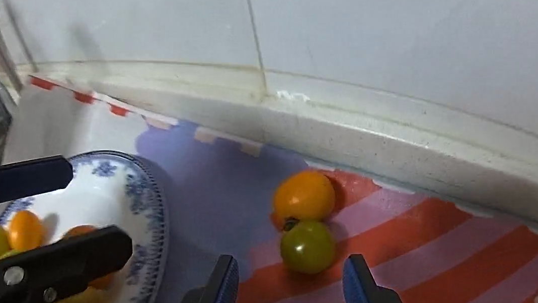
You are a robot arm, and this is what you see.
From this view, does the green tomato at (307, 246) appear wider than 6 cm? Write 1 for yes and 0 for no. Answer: 0
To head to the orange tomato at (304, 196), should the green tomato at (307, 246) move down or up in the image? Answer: Up.
